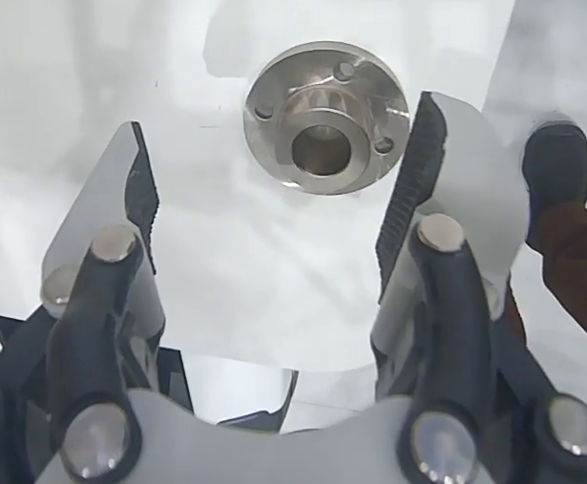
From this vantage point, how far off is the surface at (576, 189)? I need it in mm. Estimated at 787 millimeters.
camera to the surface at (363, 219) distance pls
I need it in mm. The depth is 185 millimeters.
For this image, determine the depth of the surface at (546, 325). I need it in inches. Close to 43.2 inches.
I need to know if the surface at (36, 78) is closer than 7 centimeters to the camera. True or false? False
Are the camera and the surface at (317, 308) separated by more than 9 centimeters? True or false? True
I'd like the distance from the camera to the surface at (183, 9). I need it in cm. The camera is 13.7 centimeters from the surface at (183, 9).
